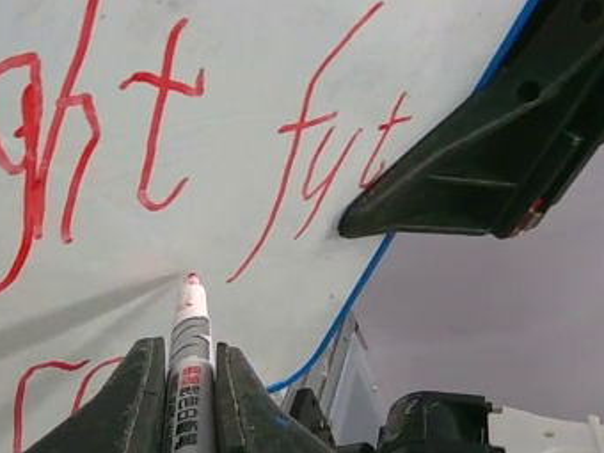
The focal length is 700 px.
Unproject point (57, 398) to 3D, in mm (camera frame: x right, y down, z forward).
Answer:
(-75, 53, 204)

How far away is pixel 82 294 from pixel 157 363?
0.067m

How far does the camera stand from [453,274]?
750 mm

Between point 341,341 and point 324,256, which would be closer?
point 324,256

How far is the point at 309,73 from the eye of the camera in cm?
19.5

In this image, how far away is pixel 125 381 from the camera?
0.366 ft

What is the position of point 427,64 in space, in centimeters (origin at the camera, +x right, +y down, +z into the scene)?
(3.9, -5.1, 23.5)

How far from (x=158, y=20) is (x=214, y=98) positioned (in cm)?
3.1

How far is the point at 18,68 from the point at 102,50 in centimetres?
1.9

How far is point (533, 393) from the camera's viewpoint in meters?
0.783

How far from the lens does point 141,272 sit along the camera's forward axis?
195 millimetres

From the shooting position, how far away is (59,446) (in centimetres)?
8.3

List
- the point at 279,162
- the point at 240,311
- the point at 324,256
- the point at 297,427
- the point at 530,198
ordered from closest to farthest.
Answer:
the point at 297,427 < the point at 279,162 < the point at 240,311 < the point at 324,256 < the point at 530,198

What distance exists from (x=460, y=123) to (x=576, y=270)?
0.508 meters

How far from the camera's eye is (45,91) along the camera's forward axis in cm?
13.6

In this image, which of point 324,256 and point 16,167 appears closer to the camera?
point 16,167

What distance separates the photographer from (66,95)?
140 millimetres

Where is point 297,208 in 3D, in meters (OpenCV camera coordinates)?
(-0.002, -0.006, 0.235)

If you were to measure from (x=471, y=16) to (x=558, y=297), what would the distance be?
21.87 inches

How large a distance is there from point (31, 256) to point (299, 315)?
0.146m

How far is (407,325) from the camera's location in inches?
30.97

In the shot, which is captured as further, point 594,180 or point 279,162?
point 594,180

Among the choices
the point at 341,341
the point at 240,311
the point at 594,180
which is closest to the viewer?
the point at 240,311
